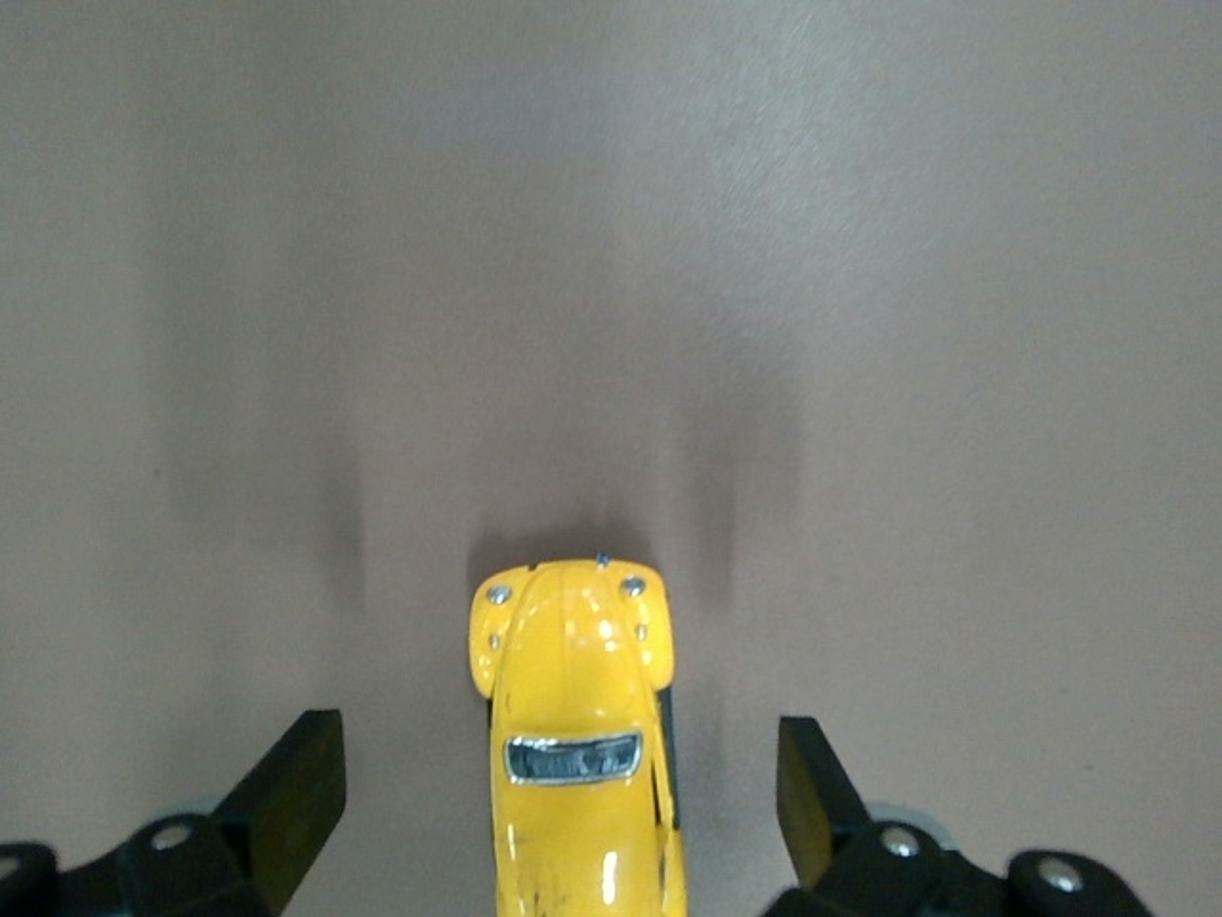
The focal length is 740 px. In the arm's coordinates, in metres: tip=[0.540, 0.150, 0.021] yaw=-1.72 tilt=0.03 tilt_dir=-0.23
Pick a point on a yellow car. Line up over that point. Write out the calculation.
Yellow car: pixel (573, 746)
Spot straight below the gripper: (567, 730)
Offset right in the picture ≈ 0.003 m
Offset up in the picture ≈ 0.002 m
Picture right, in the arm's axes = (cos(yaw), sin(yaw)) = (cos(-1.72), sin(-1.72)) = (-0.149, -0.989)
Picture up, in the arm's axes = (-sin(yaw), cos(yaw)) = (0.989, -0.149)
Move = offset right × picture right + offset up × picture up = 0.003 × (-0.149, -0.989) + 0.002 × (0.989, -0.149) = (0.002, -0.003) m
Target = tip + move = (0.540, 0.150) + (0.002, -0.003) = (0.542, 0.147) m
Distance to move = √(0.002² + (-0.003)²) = 0.004 m
Lined up to begin with (within 0.02 m)? 0.004 < 0.02, so yes
